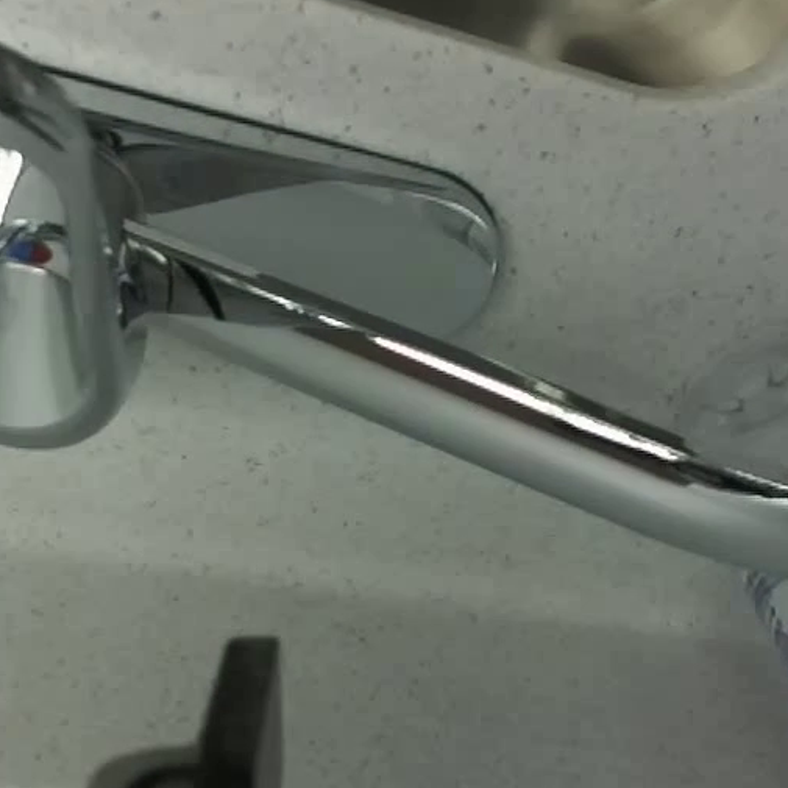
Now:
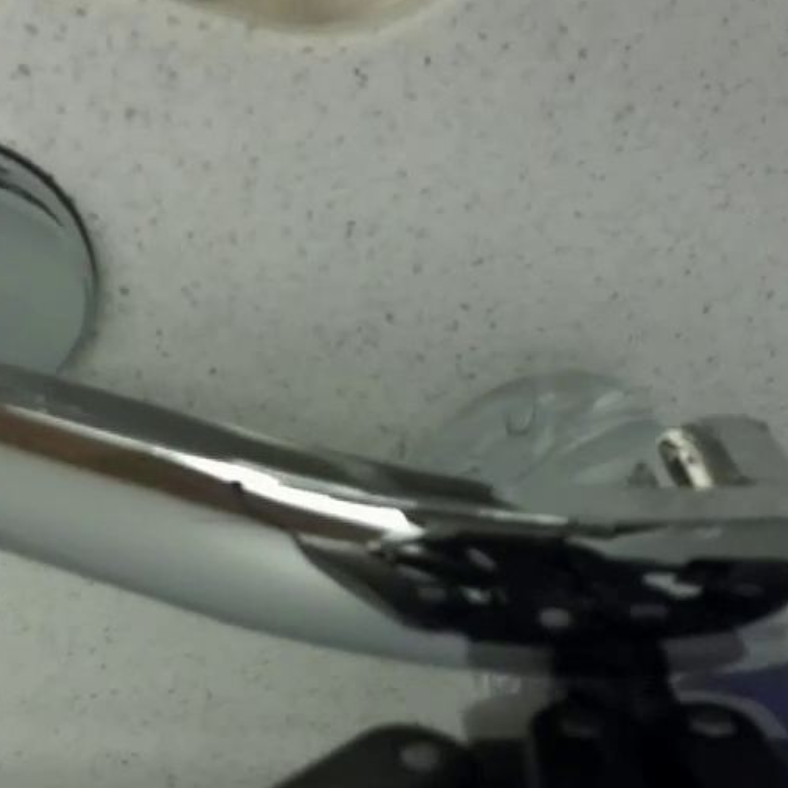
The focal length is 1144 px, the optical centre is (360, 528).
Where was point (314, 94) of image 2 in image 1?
[671, 141]
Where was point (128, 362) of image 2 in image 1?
[504, 319]
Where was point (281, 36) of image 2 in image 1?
[656, 103]
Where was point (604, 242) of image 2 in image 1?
out of view
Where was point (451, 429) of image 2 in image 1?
[724, 375]
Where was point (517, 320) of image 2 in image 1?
[787, 298]
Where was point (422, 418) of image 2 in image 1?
[703, 366]
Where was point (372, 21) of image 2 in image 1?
[721, 91]
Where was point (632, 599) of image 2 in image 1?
moved
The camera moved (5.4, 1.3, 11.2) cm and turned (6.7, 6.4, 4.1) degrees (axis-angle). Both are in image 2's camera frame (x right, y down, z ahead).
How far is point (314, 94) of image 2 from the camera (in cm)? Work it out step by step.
Match in image 1: (671, 141)
Lens distortion: small
Without the rotation = (671, 141) rotated by (-6.7, -6.4, -4.1) degrees = (508, 276)
Shift in x = 508 − 314 = 194 px
Pixels from centre = 508 − 360 = 148 px
Depth = (focal length × move right − pixels from centre × move ahead) ÷ shift = (1144 × 5.4 − 148 × 11.2) ÷ 194 = (6177.6 − 1657.6) ÷ 194 = 4520 ÷ 194 = 23.3 cm
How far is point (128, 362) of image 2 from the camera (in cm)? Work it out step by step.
Match in image 1: (504, 319)
Lens distortion: small
Without the rotation = (504, 319) rotated by (-6.7, -6.4, -4.1) degrees = (364, 451)
Shift in x = 364 − 128 = 236 px
Pixels from centre = 364 − 360 = 4 px
Depth = (focal length × move right − pixels from centre × move ahead) ÷ shift = (1144 × 5.4 − 4 × 11.2) ÷ 236 = (6177.6 − 44.8) ÷ 236 = 6132.8 ÷ 236 = 26.0 cm
